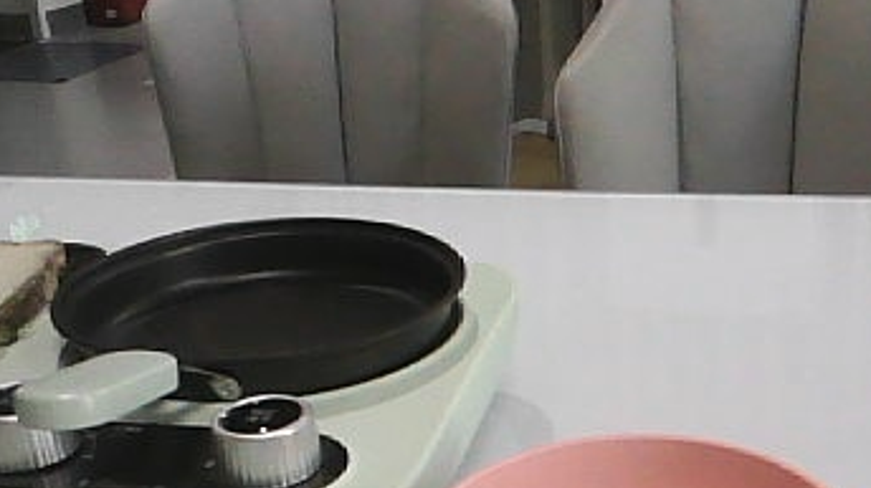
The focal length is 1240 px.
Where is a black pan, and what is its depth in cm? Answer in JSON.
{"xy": [277, 304], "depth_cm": 55.6}
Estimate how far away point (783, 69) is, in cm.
132.0
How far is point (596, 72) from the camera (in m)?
1.262
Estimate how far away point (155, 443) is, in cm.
42.5
